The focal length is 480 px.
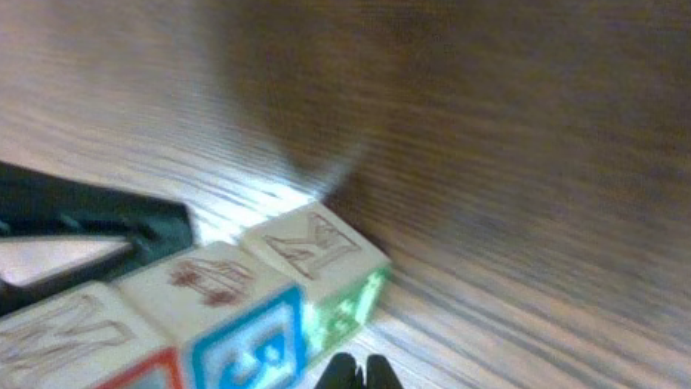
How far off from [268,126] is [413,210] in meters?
0.056

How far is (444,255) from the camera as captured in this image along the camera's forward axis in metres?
0.119

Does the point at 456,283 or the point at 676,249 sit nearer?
the point at 676,249

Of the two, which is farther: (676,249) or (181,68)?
(181,68)

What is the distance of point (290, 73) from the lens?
5.35 inches

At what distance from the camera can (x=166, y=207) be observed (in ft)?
0.470

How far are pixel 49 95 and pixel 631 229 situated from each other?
0.295 m

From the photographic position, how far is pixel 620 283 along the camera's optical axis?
9.1cm

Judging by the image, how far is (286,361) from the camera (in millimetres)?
115

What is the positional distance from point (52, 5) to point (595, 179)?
251mm

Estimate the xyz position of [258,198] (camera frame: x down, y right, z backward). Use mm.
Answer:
(2, -30, -166)

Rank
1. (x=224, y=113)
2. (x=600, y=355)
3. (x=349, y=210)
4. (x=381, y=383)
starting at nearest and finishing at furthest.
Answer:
(x=381, y=383) → (x=600, y=355) → (x=349, y=210) → (x=224, y=113)

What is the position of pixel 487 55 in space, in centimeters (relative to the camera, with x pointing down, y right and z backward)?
(-2.8, 2.9, -9.6)

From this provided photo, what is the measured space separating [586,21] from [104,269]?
137 mm

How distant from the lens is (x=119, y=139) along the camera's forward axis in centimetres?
22.8

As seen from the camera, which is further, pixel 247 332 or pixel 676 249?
pixel 247 332

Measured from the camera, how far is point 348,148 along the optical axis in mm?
130

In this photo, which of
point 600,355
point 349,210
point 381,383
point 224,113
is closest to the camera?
point 381,383

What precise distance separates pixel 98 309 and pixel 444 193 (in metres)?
0.080

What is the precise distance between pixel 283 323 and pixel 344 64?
65 millimetres

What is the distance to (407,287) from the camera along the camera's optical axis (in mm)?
131

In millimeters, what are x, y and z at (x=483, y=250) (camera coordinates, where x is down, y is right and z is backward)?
(13, 32, -111)

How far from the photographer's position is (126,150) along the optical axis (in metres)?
0.227
